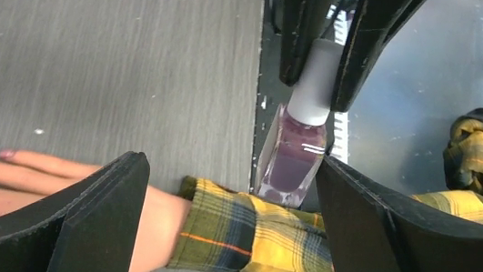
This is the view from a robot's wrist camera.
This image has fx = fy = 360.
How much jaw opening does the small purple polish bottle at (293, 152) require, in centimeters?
About 2.0 centimeters

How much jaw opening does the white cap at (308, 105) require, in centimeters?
About 1.2 centimeters

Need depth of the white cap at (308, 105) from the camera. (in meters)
About 0.132 meters

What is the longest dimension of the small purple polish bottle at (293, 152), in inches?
About 2.6 inches

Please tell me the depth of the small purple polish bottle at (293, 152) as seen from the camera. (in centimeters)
About 13.6 centimeters

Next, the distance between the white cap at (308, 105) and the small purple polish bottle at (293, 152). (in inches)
About 0.7 inches

